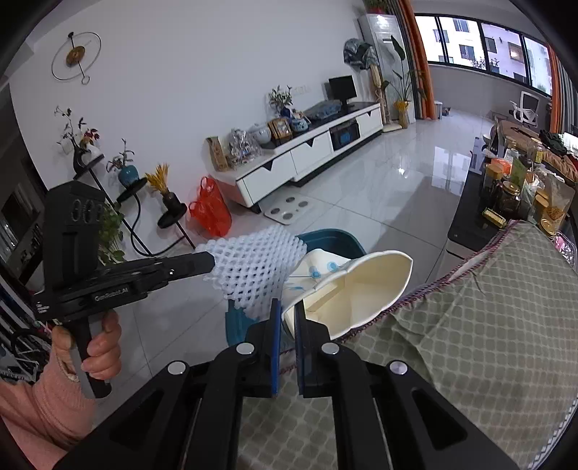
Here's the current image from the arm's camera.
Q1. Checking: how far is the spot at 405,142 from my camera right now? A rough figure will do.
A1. Approx. 6 ft.

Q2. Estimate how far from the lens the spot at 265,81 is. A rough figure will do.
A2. Approx. 5 ft.

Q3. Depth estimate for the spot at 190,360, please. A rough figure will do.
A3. Approx. 3 ft.

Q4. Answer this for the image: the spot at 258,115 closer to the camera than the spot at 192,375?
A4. No.

